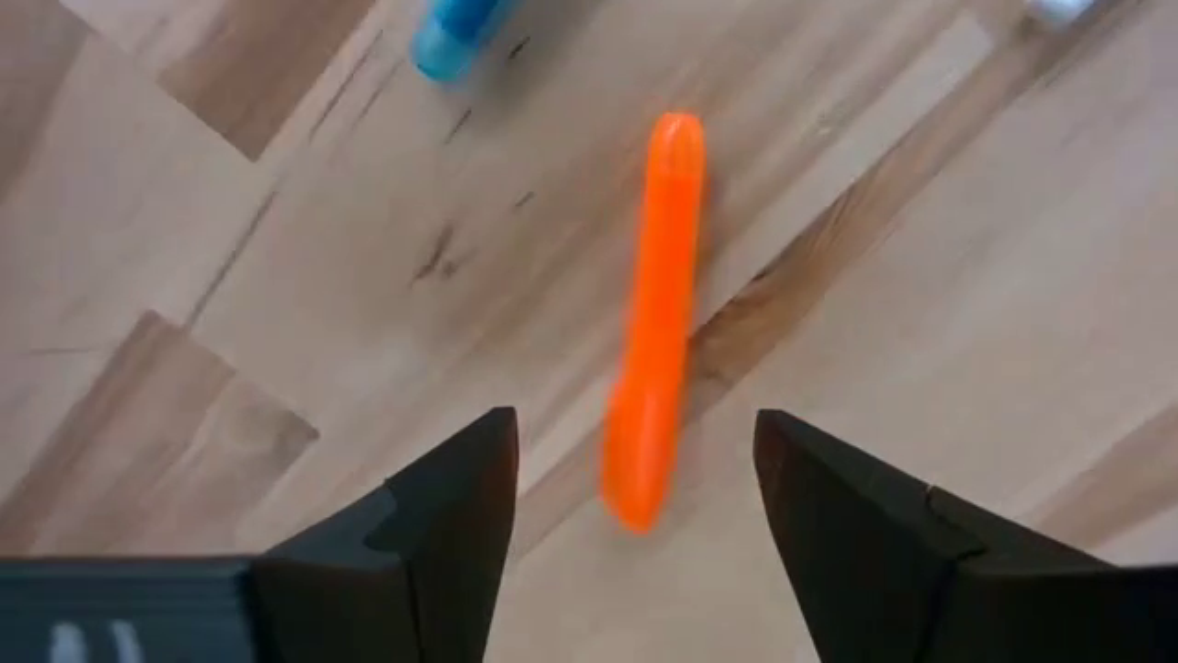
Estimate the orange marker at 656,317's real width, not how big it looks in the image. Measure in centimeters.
1.2 centimeters.
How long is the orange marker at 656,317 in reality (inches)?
3.5 inches.
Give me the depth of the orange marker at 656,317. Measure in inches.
4.7 inches.
